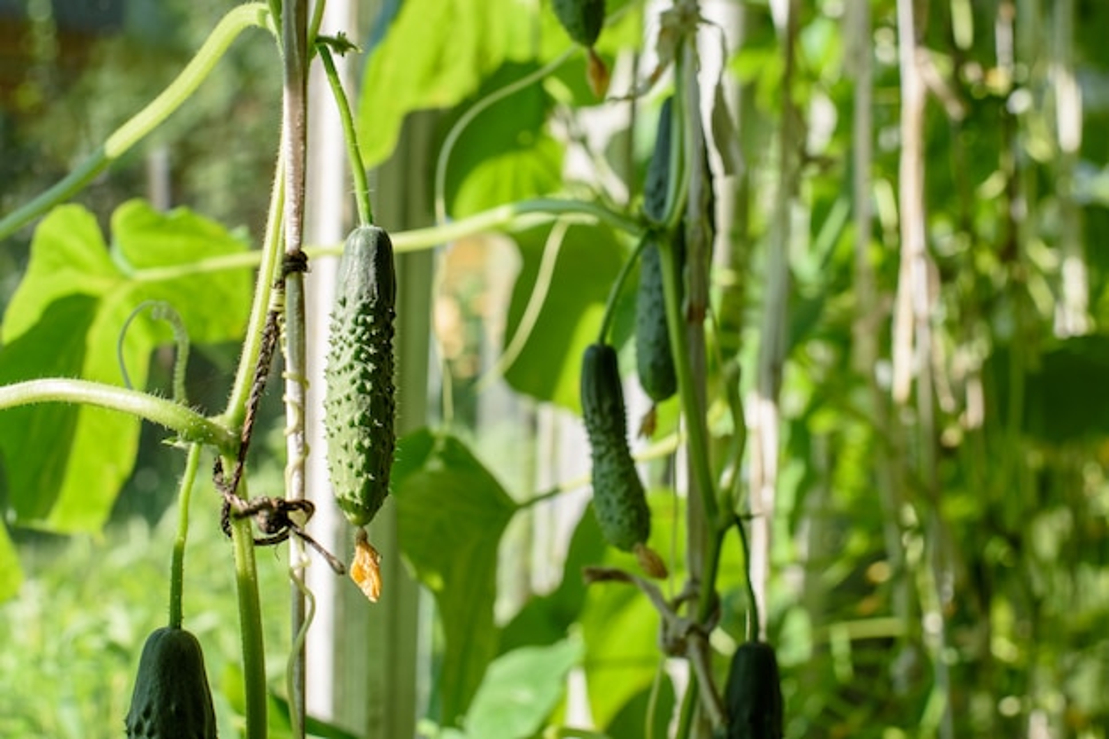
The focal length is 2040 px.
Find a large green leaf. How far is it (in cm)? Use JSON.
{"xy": [454, 553], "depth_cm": 98.0}
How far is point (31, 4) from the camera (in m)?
1.136
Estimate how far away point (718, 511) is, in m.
0.796
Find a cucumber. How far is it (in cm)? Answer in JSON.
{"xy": [651, 275], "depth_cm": 80.2}
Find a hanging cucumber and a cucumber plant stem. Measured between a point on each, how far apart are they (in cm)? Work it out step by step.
Hanging cucumber: at (364, 388), depth ≈ 58.0 cm
Cucumber plant stem: at (183, 536), depth ≈ 58.3 cm
Offset in the image plane ≈ 6.7 cm
Depth offset = 58.3 − 58.0 = 0.3 cm
Straight-line distance = √(offset in the image plane² + depth offset²) = √(6.7² + 0.3²) = 6.7 cm
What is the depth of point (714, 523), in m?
0.791
